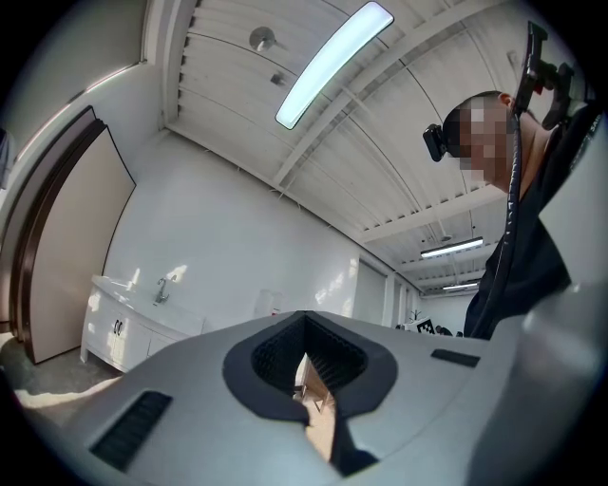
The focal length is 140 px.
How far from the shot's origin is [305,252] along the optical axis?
7.427ft

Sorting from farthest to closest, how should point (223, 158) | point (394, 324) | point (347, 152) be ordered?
1. point (394, 324)
2. point (223, 158)
3. point (347, 152)

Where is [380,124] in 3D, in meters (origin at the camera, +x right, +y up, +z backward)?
(0.777, 1.204, -1.109)

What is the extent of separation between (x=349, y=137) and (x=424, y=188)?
1.242 meters

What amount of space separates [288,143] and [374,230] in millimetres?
2136

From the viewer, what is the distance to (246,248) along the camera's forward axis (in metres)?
1.770

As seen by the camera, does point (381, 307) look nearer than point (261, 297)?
No

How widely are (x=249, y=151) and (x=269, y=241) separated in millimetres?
1360

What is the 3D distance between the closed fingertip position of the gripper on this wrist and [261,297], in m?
1.476

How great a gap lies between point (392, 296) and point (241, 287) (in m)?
3.909

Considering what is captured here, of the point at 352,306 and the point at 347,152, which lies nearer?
the point at 347,152

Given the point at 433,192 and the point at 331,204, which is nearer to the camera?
the point at 433,192

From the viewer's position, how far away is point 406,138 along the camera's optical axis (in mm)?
1122

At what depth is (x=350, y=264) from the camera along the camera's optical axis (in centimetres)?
278.5

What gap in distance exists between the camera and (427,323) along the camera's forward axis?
217 millimetres

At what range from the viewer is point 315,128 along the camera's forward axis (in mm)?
1196

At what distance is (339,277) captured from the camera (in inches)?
100.11

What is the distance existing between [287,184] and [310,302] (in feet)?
6.007

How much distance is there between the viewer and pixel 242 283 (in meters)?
1.639

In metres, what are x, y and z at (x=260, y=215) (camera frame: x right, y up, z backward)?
(-0.621, 0.386, -1.987)

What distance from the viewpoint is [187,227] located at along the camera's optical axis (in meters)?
1.416

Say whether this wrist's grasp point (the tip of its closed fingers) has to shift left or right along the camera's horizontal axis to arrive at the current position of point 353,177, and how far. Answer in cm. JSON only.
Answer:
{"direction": "right", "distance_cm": 67.4}

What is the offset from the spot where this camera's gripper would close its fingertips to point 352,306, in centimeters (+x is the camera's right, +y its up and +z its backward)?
(94.1, -118.2, -246.3)

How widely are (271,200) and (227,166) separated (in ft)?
2.817

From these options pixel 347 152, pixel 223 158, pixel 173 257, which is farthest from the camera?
pixel 223 158

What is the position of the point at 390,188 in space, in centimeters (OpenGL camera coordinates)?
(121.7, 76.5, -176.0)

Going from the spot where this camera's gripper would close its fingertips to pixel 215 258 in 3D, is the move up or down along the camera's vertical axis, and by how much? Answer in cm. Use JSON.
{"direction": "down", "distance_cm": 13.5}
